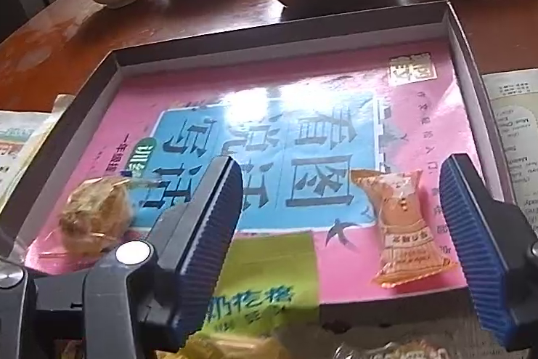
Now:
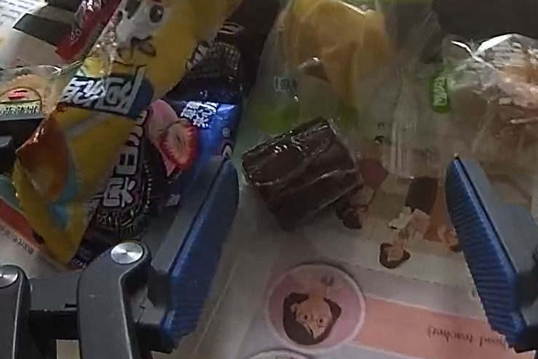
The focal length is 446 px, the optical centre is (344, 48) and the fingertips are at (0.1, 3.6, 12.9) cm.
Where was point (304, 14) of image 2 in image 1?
out of view
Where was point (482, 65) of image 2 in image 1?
out of view
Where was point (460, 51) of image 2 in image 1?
out of view
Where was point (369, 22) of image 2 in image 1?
[266, 358]
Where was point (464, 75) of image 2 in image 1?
out of view
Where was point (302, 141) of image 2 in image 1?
out of view
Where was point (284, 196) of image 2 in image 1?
out of view
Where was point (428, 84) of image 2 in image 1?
out of view
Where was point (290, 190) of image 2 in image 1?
out of view
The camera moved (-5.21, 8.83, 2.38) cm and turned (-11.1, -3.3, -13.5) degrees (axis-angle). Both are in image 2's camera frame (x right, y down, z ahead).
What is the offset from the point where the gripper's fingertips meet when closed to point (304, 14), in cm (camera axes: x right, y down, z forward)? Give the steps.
In image 1: out of view, so can't triangulate
Depth by eye ≈ 13.3 cm
Right of the camera = (x - centre x) · depth / focal length = (304 - 344) · 13.3 / 446 = -1.2 cm
Down from the camera = (y - centre y) · depth / focal length = (14 - 48) · 13.3 / 446 = -1.0 cm
From the fingertips = (right, down, depth) - fingertips = (-1.2, -1.0, 13.3) - (0.1, 3.6, 12.9) = (-1.3, -4.6, 0.4) cm
Between the fingers? no
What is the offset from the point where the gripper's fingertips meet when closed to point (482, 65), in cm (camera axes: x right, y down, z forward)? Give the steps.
In image 1: out of view, so can't triangulate
Depth by eye ≈ 12.8 cm
Right of the camera = (x - centre x) · depth / focal length = (482 - 344) · 12.8 / 446 = 4.0 cm
Down from the camera = (y - centre y) · depth / focal length = (65 - 48) · 12.8 / 446 = 0.5 cm
From the fingertips = (right, down, depth) - fingertips = (4.0, 0.5, 12.8) - (0.1, 3.6, 12.9) = (3.9, -3.1, -0.1) cm
Between the fingers? no
